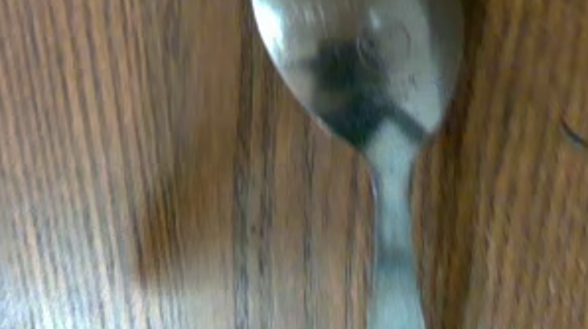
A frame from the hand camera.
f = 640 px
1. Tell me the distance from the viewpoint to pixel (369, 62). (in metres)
0.085 m
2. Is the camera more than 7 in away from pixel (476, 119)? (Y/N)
N
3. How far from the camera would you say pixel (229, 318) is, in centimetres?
11.2 cm
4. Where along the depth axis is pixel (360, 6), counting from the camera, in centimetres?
8.3 cm
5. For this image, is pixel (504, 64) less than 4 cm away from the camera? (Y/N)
N
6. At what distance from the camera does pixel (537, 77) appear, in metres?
0.091 m
